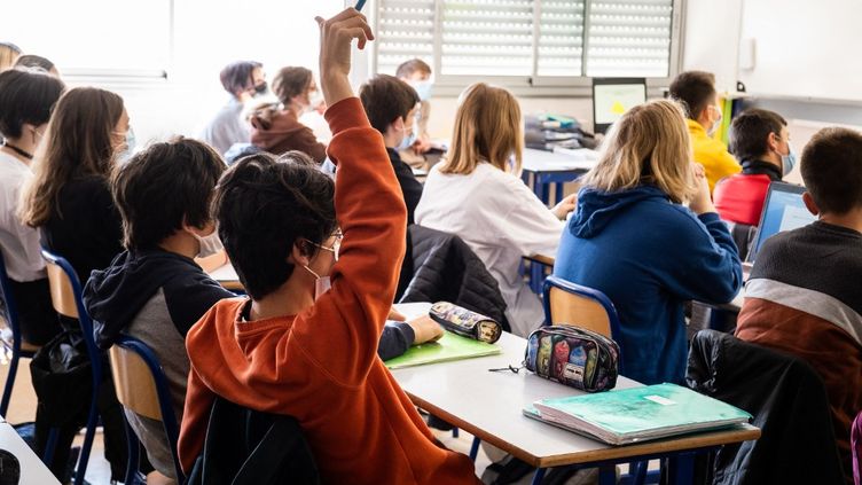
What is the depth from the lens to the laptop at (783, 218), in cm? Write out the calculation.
Opposite edges: (779, 181), (752, 262)
Real span across the view ≈ 27.6 cm
Span in pixels = √((779 - 752)² + (262 - 181)²) = 85 px
Focal length ≈ 1100 px
Distance = focal length · real span / span in pixels = 1100 · 27.6 / 85 = 357.2 cm
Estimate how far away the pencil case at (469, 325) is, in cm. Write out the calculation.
Opposite edges: (429, 309), (500, 335)
Real span across the view ≈ 17.7 cm
Span in pixels = √((500 - 429)² + (335 - 309)²) = 76 px
Distance = focal length · real span / span in pixels = 1100 · 17.7 / 76 = 256.2 cm
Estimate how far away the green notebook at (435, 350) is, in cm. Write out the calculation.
Opposite edges: (384, 362), (498, 345)
Real span across the view ≈ 25.6 cm
Span in pixels = √((498 - 384)² + (362 - 345)²) = 115 px
Distance = focal length · real span / span in pixels = 1100 · 25.6 / 115 = 244.9 cm
